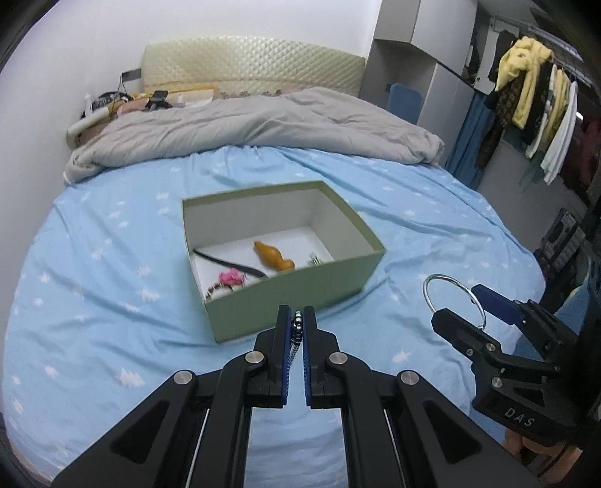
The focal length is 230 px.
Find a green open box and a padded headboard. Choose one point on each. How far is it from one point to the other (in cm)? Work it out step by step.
Green open box: pixel (300, 289), depth ≈ 27.0 cm
Padded headboard: pixel (251, 69), depth ≈ 128.5 cm
Gap across the image ≈ 141.5 cm
Depth gap = 128.5 − 27.0 = 101.5 cm
Total distance = √(gap across the image² + depth gap²) = √(141.5² + 101.5²) = 174.1 cm
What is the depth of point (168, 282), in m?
0.323
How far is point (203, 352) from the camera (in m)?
0.262
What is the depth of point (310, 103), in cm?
109.5
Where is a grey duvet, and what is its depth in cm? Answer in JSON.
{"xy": [262, 124], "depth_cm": 67.7}
